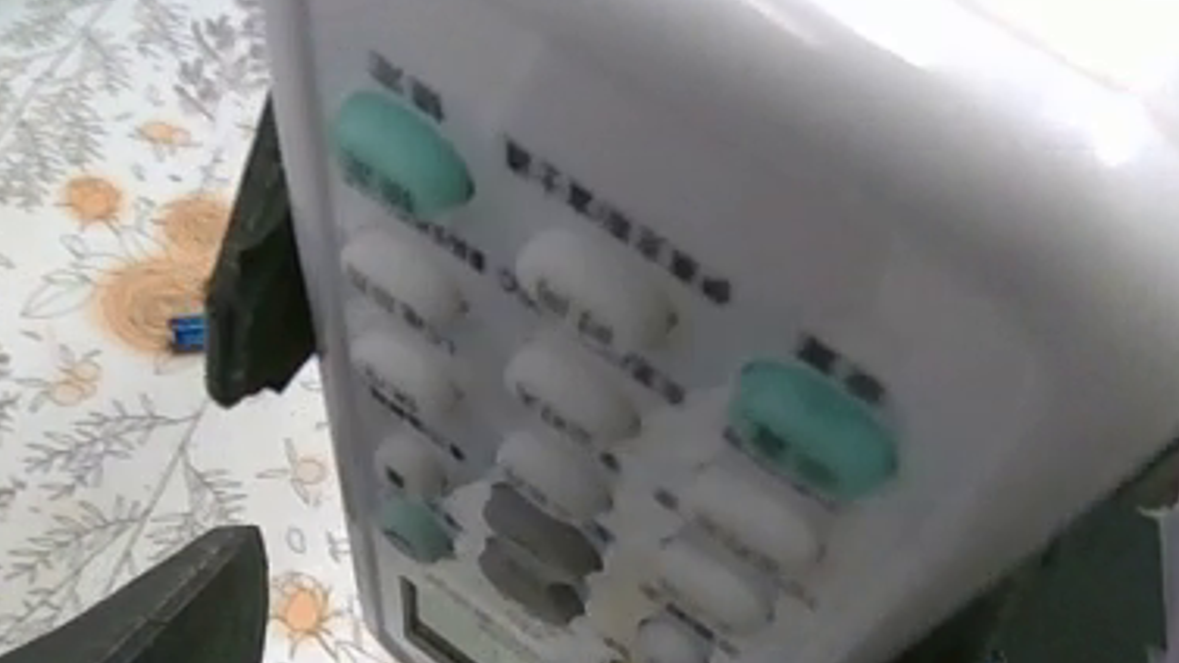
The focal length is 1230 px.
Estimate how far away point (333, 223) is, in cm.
7.5
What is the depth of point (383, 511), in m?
0.102
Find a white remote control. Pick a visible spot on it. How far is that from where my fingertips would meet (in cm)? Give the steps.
Where the fingertips would meet: pixel (505, 560), depth ≈ 14.9 cm
White remote control: pixel (786, 204), depth ≈ 5.1 cm
Ahead = object depth - fingertip depth = 5.1 - 14.9 = -9.8 cm
Right of the fingertips ≈ 1.3 cm
Down from the fingertips ≈ -2.7 cm
Total distance = √(ahead² + right² + down²) = √((-9.8)² + 1.3² + (-2.7)²) = 10.2 cm
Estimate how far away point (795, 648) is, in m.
0.080
